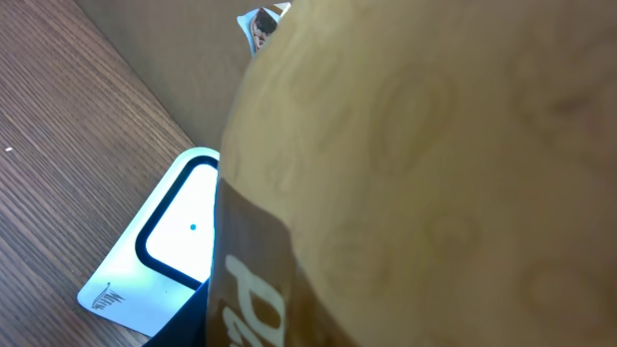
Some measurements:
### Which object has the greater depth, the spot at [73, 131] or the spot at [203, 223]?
The spot at [73, 131]

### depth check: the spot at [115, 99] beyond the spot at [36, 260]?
Yes

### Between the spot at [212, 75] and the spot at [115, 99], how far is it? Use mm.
97 millimeters

